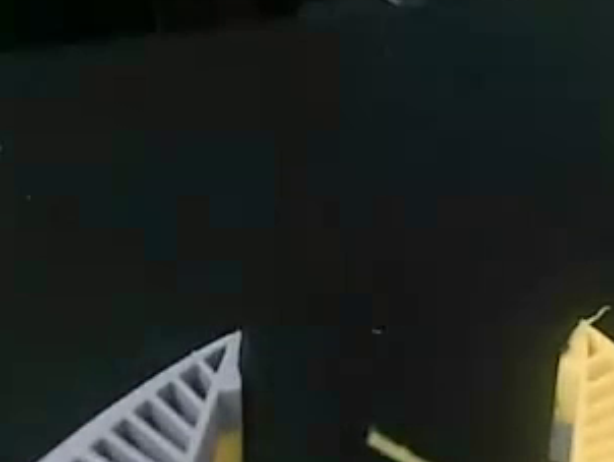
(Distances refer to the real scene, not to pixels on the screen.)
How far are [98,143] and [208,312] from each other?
0.354ft

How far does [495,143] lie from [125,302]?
0.540 ft

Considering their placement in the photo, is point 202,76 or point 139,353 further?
point 202,76

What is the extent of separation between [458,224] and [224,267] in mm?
91

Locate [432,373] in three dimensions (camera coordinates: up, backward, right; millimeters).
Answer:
(-47, -310, 42)

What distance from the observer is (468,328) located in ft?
1.053

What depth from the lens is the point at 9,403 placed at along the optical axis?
0.310 metres

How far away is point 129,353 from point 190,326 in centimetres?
2.2

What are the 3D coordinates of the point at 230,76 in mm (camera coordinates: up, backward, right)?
(71, -426, -35)

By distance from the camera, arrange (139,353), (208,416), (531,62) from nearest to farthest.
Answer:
(208,416), (139,353), (531,62)

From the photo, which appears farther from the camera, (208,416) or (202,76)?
(202,76)

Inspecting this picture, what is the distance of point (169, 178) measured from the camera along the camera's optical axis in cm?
38.0

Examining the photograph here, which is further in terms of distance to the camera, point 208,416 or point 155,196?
point 155,196

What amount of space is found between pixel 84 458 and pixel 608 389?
0.200ft

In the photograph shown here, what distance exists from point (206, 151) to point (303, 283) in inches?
3.32

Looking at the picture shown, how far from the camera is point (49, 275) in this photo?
0.348 m

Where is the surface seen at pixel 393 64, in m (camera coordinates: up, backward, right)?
(0.078, -0.426, 0.040)

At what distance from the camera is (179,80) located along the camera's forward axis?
0.425 meters

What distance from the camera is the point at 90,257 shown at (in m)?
0.353

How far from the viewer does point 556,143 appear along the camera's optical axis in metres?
0.384

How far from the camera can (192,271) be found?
346mm

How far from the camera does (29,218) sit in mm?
369

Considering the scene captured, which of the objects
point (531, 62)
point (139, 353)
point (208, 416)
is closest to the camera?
point (208, 416)
